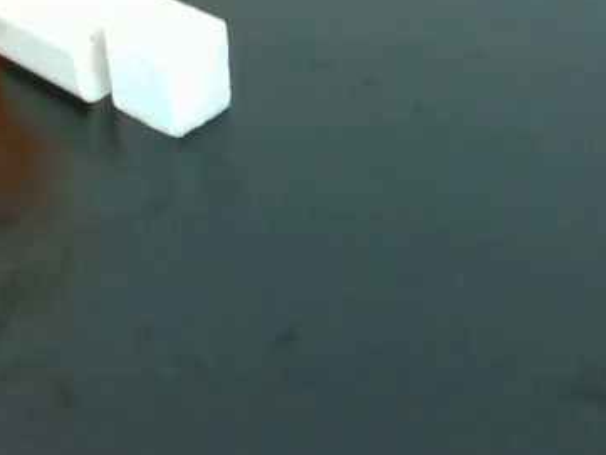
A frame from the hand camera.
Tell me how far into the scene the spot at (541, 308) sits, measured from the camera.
I'd estimate 298 mm.
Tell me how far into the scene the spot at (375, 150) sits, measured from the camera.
I'd estimate 353 mm.
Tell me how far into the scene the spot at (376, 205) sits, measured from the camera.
I'd estimate 331 mm.
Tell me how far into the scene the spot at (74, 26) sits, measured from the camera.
I'd estimate 358 mm.
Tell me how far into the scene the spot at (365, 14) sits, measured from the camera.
I'd estimate 420 mm.
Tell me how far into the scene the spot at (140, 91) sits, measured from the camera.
I'd estimate 356 mm.
